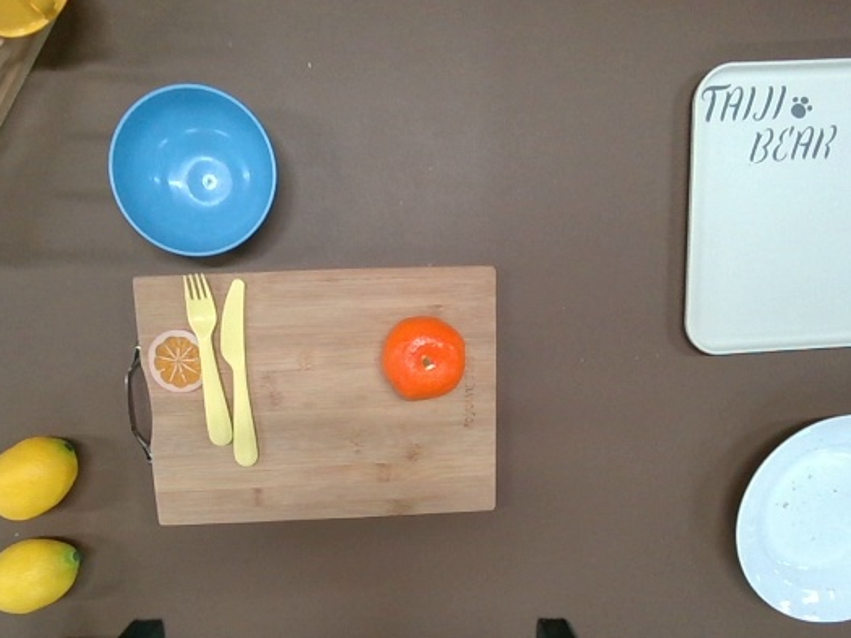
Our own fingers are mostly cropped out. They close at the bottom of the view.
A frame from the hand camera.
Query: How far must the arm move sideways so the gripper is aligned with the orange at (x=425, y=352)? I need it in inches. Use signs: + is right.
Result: 1.5
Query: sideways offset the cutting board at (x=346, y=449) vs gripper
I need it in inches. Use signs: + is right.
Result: -1.4
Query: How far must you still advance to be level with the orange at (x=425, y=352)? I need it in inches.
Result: 15.0
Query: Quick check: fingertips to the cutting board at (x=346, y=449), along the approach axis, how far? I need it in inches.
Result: 17.4
